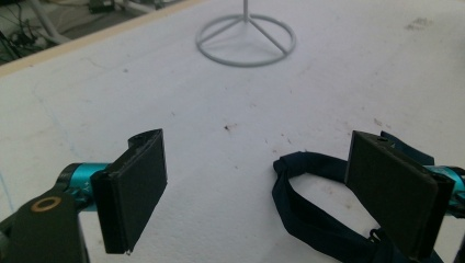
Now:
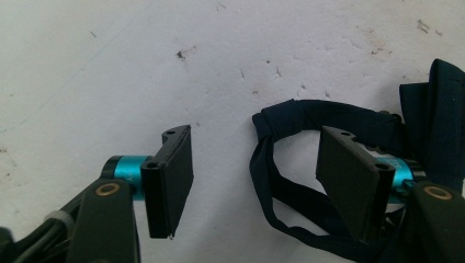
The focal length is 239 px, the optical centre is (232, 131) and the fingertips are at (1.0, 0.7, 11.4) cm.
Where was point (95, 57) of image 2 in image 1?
[172, 125]
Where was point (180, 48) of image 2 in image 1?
[226, 124]
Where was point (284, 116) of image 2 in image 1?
[295, 159]
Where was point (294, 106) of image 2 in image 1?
[301, 155]
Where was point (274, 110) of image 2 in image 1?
[288, 156]
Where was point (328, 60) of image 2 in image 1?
[320, 136]
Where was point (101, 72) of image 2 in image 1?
[175, 134]
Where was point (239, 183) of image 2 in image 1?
[264, 206]
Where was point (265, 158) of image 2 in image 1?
[284, 182]
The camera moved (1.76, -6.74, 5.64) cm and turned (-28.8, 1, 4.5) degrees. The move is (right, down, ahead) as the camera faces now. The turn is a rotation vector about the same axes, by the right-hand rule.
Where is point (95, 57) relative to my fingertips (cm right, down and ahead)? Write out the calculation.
Same point in image 1: (172, 125)
Lens distortion: small
With the camera's turn undone = (172, 125) rotated by (28.8, -1, -4.5) degrees = (152, -2)
Disparity in y = -2 - 57 = -59 px
Pixels from centre = -2 - 131 = -133 px
Depth = (focal length × move down - pixels from centre × move ahead) / disparity = (239 × (-6.74) - (-133) × 5.64) / (-59) = (-1610.86 - (-750.12)) / (-59) = -860.74 / (-59) = 14.6 cm
Right of the camera = (x - centre x) × depth / focal length = (95 - 232) × 14.6 / 239 = -8.4 cm
Down from the camera = (y - centre y) × depth / focal length = (57 - 131) × 14.6 / 239 = -4.5 cm
Offset = (right, down, depth) - fingertips = (-8.4, -4.5, 14.6) - (1.0, 0.7, 11.4) = (-9.4, -5.2, 3.2) cm
Would closing now pinch that exact spot? no
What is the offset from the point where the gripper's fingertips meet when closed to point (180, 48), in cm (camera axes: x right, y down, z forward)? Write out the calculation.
Same point in image 1: (226, 124)
Lens distortion: small
With the camera's turn undone = (226, 124) rotated by (28.8, -1, -4.5) degrees = (215, -9)
Disparity in y = -9 - 48 = -57 px
Pixels from centre = -9 - 131 = -140 px
Depth = (focal length × move down - pixels from centre × move ahead) / disparity = (239 × (-6.74) - (-140) × 5.64) / (-57) = (-1610.86 - (-789.6)) / (-57) = -821.26 / (-57) = 14.4 cm
Right of the camera = (x - centre x) × depth / focal length = (180 - 232) × 14.4 / 239 = -3.1 cm
Down from the camera = (y - centre y) × depth / focal length = (48 - 131) × 14.4 / 239 = -5.0 cm
Offset = (right, down, depth) - fingertips = (-3.1, -5.0, 14.4) - (1.0, 0.7, 11.4) = (-4.1, -5.7, 3.0) cm
Would closing now pinch that exact spot? no
